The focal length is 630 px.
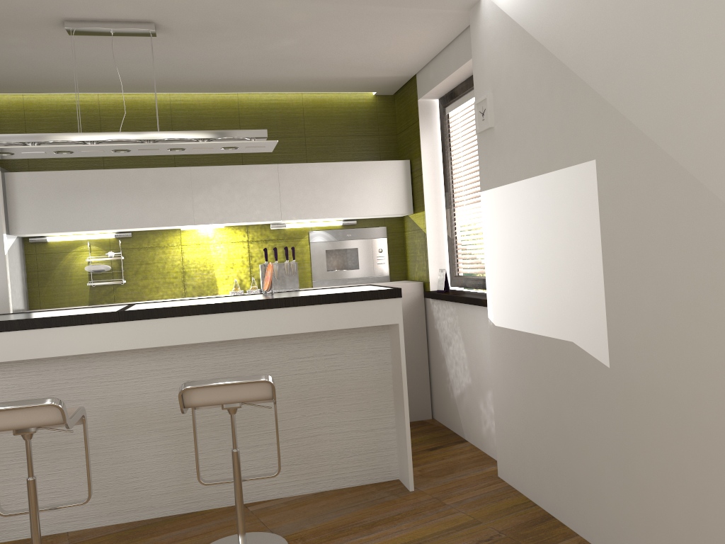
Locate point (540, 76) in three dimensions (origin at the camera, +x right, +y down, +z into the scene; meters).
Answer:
(0.82, -0.89, 2.88)

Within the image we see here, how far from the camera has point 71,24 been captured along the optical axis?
3.31 meters

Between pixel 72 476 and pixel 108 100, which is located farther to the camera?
pixel 108 100

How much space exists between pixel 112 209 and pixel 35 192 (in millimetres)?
514

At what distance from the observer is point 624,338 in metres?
2.43

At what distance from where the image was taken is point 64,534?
10.6 ft

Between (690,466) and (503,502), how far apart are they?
1.30 m

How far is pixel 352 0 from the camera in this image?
3295 millimetres

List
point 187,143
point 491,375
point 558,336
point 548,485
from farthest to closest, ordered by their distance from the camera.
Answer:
point 491,375, point 187,143, point 548,485, point 558,336

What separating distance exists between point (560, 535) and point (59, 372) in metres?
2.58

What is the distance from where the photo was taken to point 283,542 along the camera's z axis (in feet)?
9.64

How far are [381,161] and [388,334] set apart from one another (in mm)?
1796

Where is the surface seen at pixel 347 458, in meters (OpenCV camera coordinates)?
(-0.09, 1.07, 3.62)

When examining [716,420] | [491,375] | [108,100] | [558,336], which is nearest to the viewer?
[716,420]

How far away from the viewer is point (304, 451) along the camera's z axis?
11.7ft

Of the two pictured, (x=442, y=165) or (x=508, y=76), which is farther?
(x=442, y=165)

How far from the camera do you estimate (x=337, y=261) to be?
522 cm

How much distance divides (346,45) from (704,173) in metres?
2.60

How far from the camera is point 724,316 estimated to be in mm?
1949

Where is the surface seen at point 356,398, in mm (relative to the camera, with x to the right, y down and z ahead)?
(-35, 729, 3624)

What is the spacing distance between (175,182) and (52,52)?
117 centimetres

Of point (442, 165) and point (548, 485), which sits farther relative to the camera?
point (442, 165)

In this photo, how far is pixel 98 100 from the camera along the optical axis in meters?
4.77
